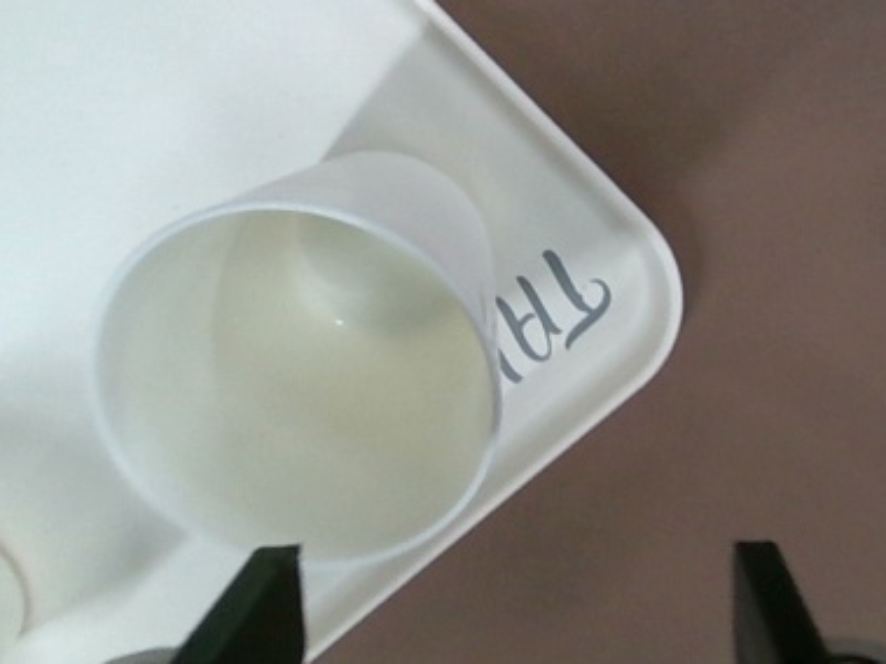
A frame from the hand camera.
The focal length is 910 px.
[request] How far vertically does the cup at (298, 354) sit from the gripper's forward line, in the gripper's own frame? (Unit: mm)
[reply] up 24 mm
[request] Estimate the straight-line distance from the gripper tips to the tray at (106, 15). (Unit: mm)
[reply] around 168 mm
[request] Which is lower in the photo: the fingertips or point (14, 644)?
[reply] point (14, 644)
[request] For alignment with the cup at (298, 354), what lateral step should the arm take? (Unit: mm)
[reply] left 58 mm
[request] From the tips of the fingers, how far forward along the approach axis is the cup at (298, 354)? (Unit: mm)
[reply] around 66 mm
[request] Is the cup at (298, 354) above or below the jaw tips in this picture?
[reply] above
